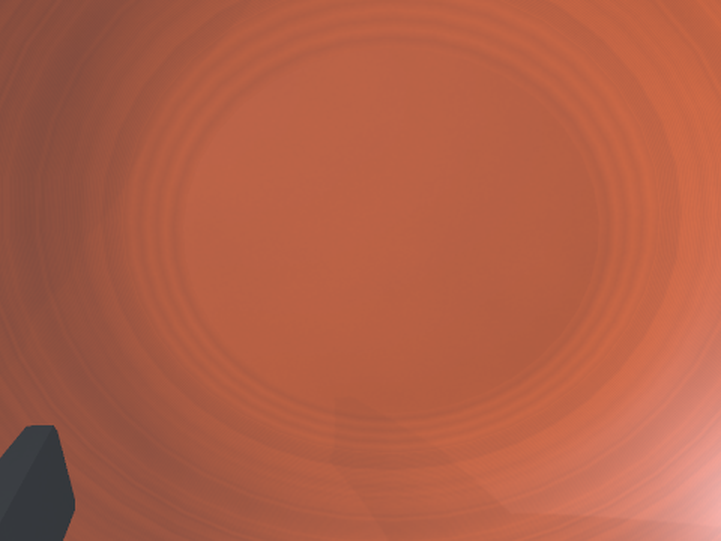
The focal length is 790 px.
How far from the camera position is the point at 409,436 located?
0.174 meters

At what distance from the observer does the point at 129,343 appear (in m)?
0.158

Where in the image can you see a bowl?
(379,260)

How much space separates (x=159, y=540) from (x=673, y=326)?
0.368 ft

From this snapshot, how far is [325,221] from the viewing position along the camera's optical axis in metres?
0.147

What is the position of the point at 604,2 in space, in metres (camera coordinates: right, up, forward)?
(0.037, 0.041, 0.121)

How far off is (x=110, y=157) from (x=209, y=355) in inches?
1.82

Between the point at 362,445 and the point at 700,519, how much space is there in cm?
7.0

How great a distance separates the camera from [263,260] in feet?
0.499

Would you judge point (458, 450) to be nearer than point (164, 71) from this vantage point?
No

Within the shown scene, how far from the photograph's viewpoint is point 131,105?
0.134 metres

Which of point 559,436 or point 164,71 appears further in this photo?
point 559,436

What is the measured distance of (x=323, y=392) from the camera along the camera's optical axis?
0.553 ft

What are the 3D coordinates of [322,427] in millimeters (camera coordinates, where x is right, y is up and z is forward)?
(-8, -34, 173)

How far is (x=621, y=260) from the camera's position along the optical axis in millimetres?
150

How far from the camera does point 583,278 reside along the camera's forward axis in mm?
153

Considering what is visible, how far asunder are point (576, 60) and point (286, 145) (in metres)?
0.051
